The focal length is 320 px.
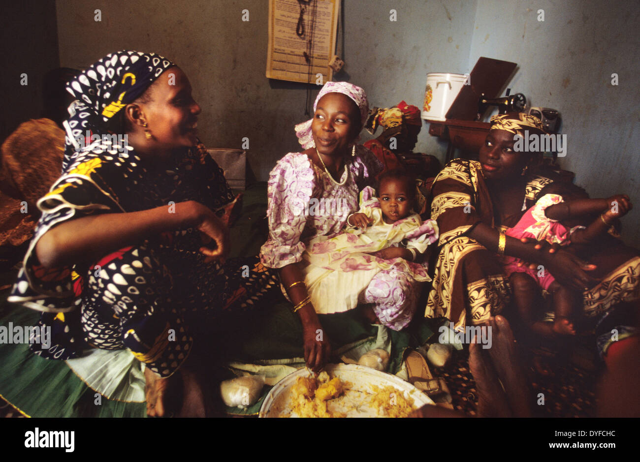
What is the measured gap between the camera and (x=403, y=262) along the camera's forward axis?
1320 millimetres

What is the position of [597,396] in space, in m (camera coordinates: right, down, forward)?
(0.86, 0.51, 1.00)

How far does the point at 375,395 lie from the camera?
104 centimetres

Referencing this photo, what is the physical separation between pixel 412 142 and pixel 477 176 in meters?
1.05

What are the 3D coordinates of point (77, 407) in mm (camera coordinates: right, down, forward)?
(-751, 544, 1004)

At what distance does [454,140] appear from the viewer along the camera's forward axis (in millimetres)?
2096

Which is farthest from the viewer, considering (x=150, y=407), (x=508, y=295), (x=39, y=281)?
(x=508, y=295)

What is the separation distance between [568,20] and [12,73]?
219 centimetres

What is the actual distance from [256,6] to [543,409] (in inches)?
105

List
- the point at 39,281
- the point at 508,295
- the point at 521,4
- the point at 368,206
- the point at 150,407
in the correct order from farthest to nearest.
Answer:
the point at 521,4
the point at 368,206
the point at 508,295
the point at 150,407
the point at 39,281

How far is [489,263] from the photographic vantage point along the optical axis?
3.69 feet

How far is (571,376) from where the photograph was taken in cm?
110

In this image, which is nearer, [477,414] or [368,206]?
[477,414]

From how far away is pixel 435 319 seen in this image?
1.40 meters

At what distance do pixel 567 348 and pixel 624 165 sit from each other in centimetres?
65

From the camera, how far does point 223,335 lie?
48.5 inches

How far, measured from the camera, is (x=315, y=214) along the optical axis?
139 cm

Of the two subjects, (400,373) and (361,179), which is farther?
(361,179)

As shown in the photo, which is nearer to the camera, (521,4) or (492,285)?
(492,285)

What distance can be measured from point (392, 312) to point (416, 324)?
0.63 feet

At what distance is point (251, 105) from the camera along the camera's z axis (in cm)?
236

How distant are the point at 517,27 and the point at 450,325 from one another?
2.14 metres

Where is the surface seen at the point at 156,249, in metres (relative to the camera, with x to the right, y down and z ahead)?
(-0.45, 0.05, 0.89)
